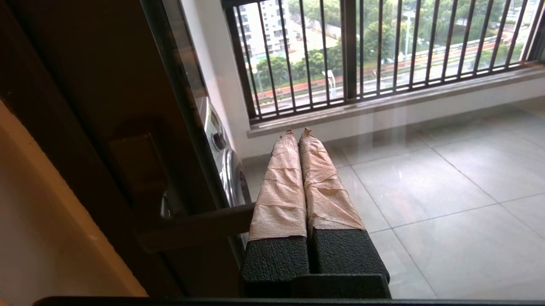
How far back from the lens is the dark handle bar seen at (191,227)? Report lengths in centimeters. roughly 18.3 cm
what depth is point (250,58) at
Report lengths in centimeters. roughly 170.7 cm
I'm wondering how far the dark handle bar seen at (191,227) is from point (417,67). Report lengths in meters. roughly 2.135 m
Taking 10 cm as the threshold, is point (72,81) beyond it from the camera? yes
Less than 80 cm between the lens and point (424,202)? no
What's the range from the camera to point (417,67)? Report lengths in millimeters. roughly 1917 mm
